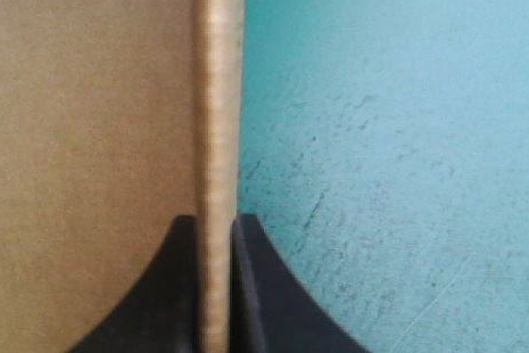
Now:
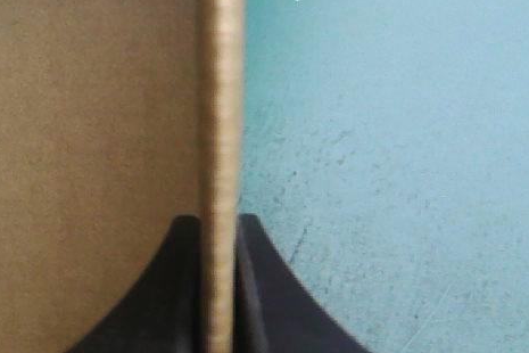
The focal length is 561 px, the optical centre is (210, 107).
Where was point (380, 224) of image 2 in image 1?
[401, 191]
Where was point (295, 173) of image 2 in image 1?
[314, 138]
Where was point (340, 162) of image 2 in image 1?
[362, 127]
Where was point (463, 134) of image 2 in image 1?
[496, 99]
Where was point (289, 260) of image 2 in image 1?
[304, 225]
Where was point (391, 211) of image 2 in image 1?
[413, 177]
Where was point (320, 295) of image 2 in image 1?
[334, 260]
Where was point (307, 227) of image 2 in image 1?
[325, 192]
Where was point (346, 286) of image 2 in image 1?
[362, 251]
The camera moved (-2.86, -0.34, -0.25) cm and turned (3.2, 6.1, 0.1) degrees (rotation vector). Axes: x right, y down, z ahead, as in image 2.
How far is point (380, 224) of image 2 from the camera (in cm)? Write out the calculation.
Match in image 1: (401, 191)
Lens distortion: small
With the camera's turn undone = (401, 191) rotated by (-3.2, -6.1, -0.1) degrees = (338, 220)
Shift in x = 338 - 380 = -42 px
Pixels from centre = 338 - 210 = 128 px
Depth = (focal length × move right - pixels from centre × move ahead) / shift = (561 × (-2.86) - 128 × (-0.25)) / (-42) = (-1604.46 - (-32)) / (-42) = -1572.46 / (-42) = 37.4 cm
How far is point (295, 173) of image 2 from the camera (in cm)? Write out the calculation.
Match in image 1: (314, 138)
Lens distortion: small
With the camera's turn undone = (314, 138) rotated by (-3.2, -6.1, -0.1) degrees = (254, 169)
Shift in x = 254 - 295 = -41 px
Pixels from centre = 254 - 210 = 44 px
Depth = (focal length × move right - pixels from centre × move ahead) / shift = (561 × (-2.86) - 44 × (-0.25)) / (-41) = (-1604.46 - (-11)) / (-41) = -1593.46 / (-41) = 38.9 cm
